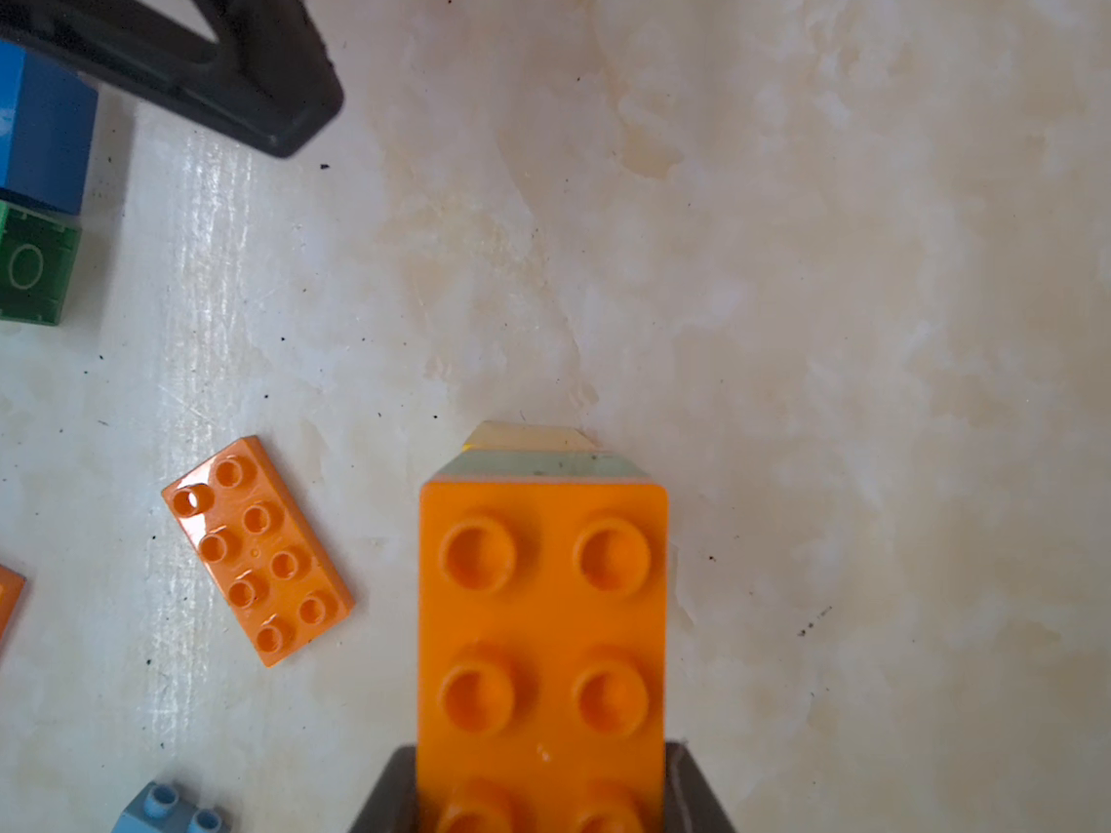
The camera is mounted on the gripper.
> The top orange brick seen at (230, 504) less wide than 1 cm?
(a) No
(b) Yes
(a) No
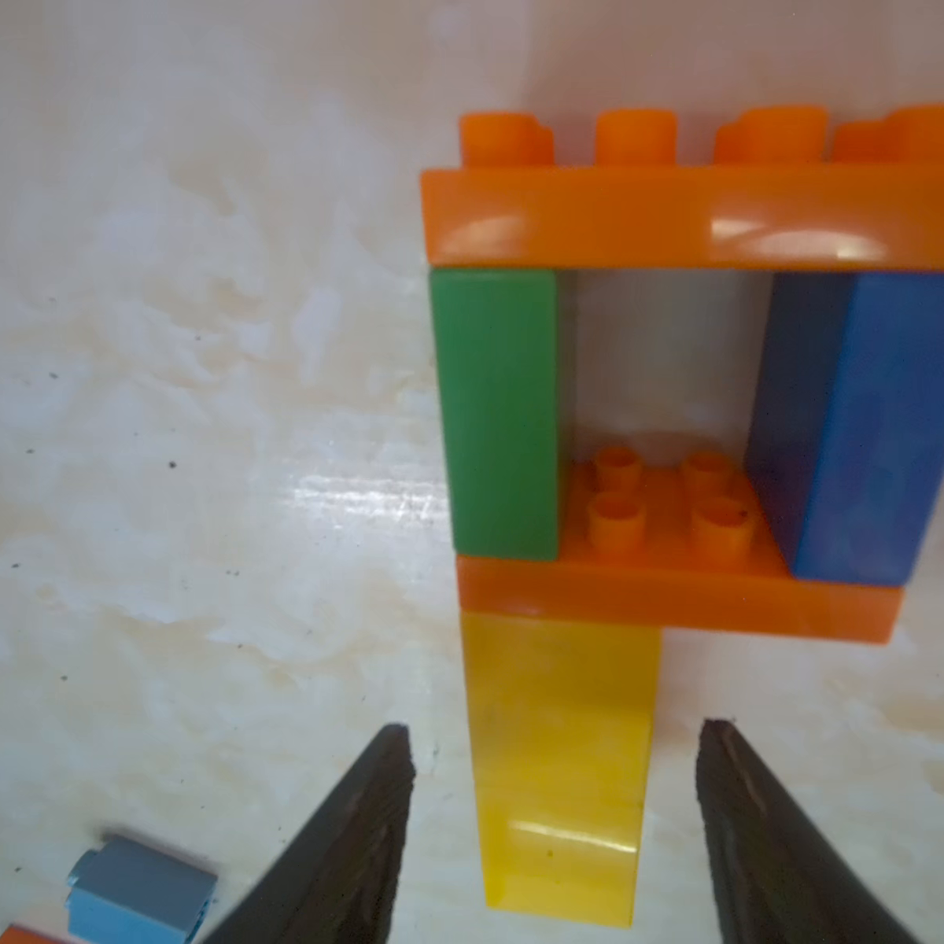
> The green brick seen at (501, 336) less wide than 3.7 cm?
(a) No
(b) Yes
(b) Yes
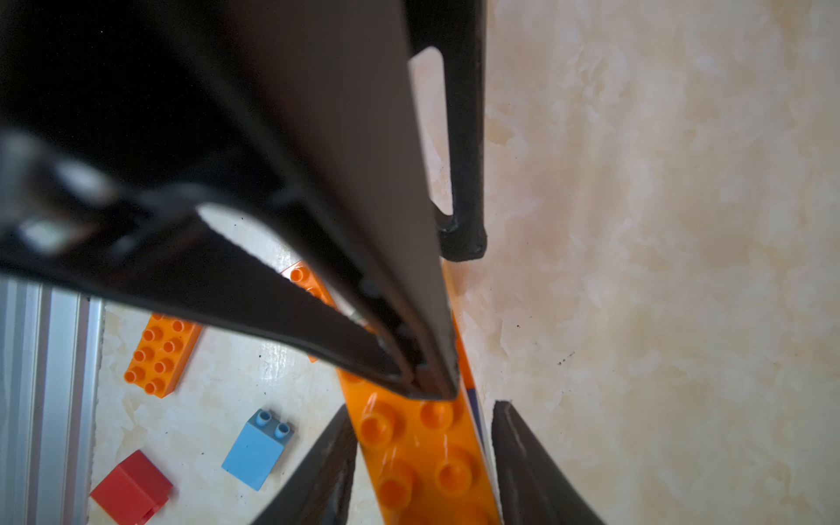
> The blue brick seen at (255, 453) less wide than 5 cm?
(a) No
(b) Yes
(b) Yes
